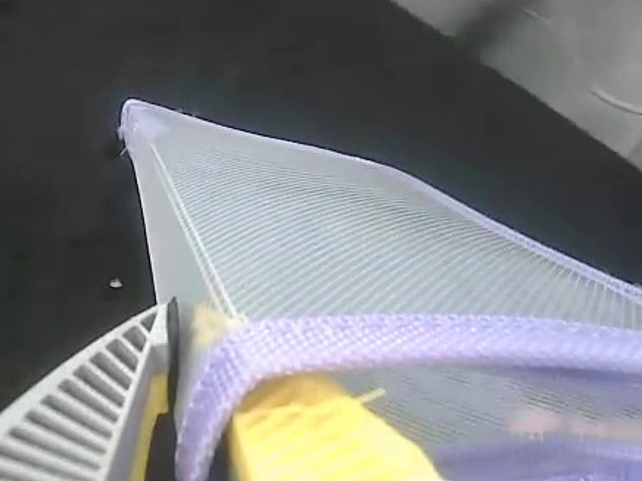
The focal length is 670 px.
What's the range from the camera to pixel x=16, y=165 (mm)? Roughly is fine. Write numbers in words.

two hundred ninety-nine millimetres

What's the range from the camera to pixel x=576, y=406 (mm)? Roughly is fine. Write numbers in words.

one hundred forty-two millimetres

What's the range from the camera to pixel x=583, y=106 (mm)? Roughly is fine. Write numbers in words.

six hundred fifteen millimetres

What's the range from the camera to pixel x=16, y=74 (mm)? Roughly is fine. Write numbers in words.

three hundred twelve millimetres

What's the range from the camera to pixel x=25, y=165 (mm)? Roughly is fine. Write numbers in words.

three hundred millimetres

